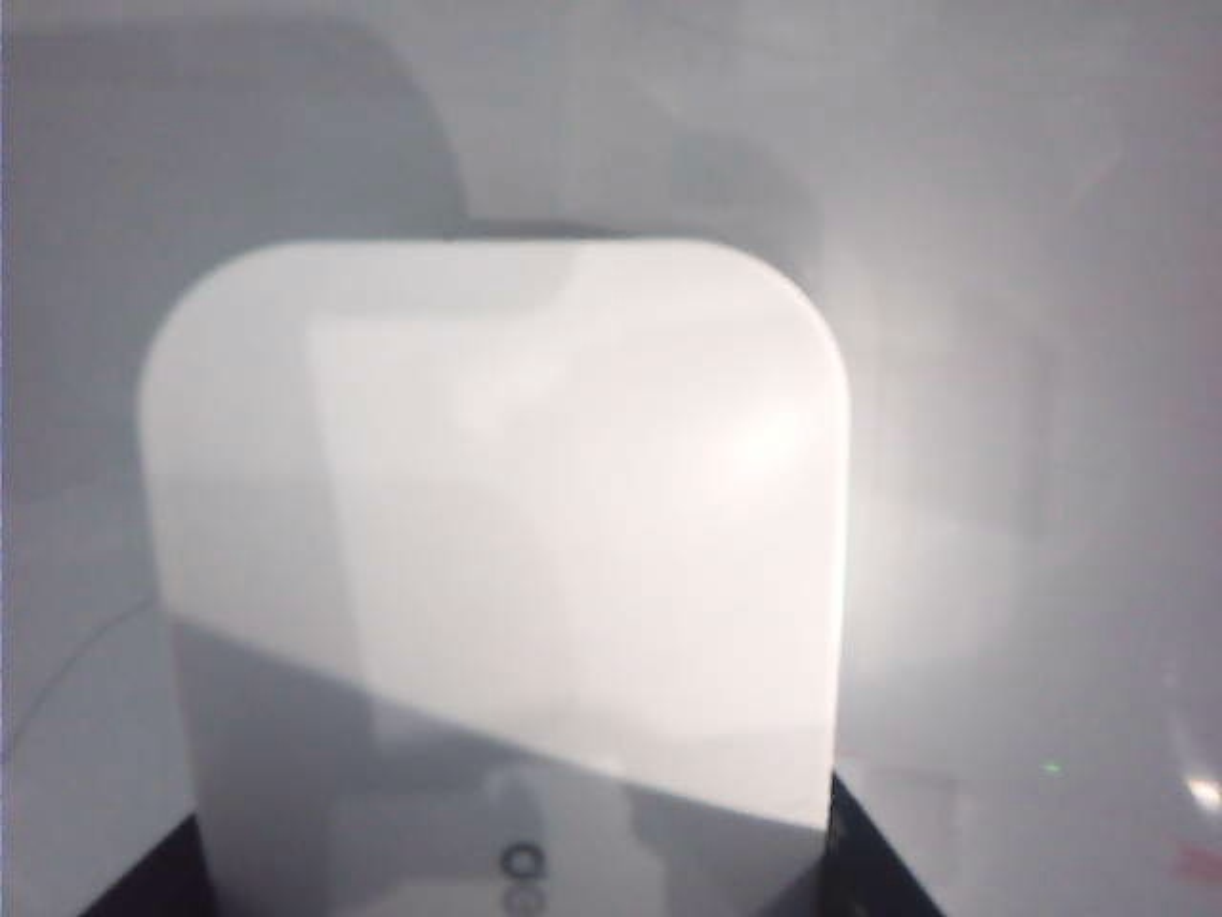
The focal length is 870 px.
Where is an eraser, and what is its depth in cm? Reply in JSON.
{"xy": [499, 537], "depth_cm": 8.3}
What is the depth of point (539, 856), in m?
0.09
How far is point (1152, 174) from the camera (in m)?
0.14
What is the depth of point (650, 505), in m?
0.08
